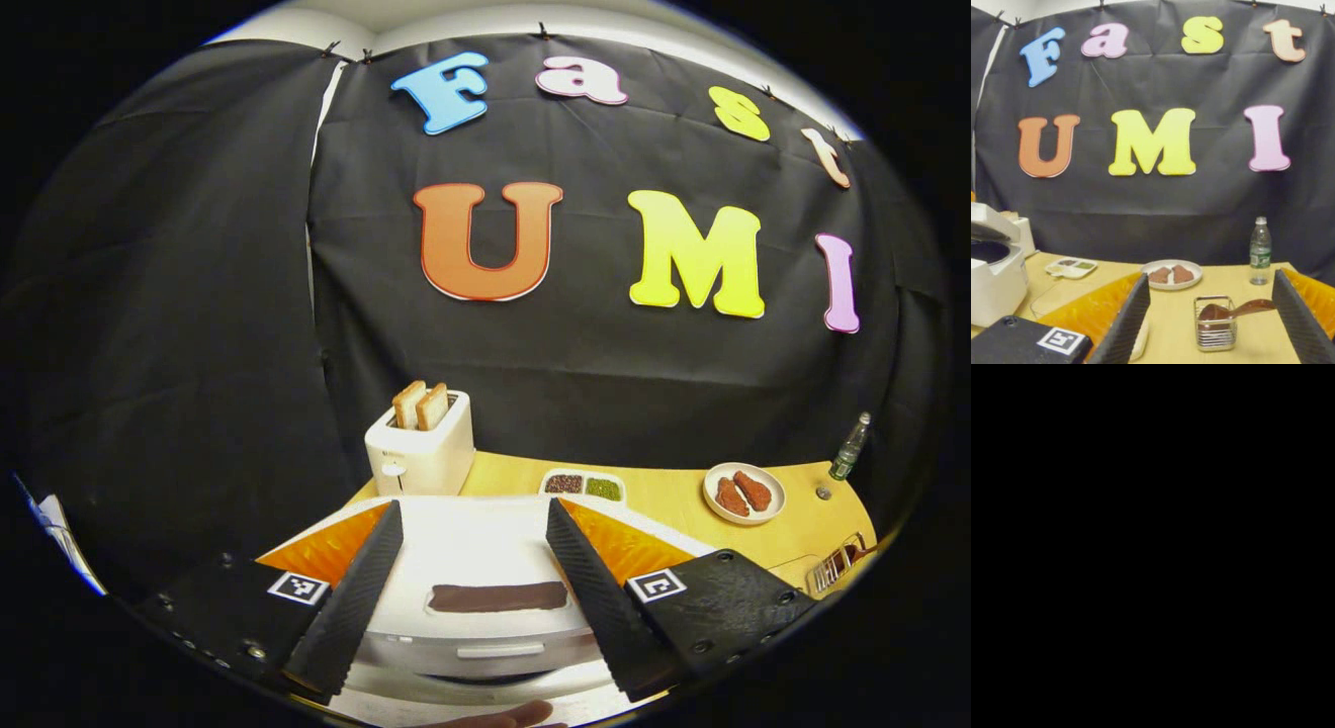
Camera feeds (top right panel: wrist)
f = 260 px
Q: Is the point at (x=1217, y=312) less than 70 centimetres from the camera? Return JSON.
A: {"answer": true}
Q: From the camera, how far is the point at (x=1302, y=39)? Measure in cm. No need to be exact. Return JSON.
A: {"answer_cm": 87}
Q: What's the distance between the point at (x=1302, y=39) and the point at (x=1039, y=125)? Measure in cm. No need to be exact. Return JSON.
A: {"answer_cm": 129}
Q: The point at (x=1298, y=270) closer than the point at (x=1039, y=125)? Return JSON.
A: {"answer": true}
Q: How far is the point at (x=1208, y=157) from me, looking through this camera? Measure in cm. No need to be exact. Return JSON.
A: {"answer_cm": 97}
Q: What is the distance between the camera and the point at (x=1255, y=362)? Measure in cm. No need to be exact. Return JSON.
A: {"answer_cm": 32}
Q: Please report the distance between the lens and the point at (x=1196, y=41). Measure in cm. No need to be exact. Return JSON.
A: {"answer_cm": 97}
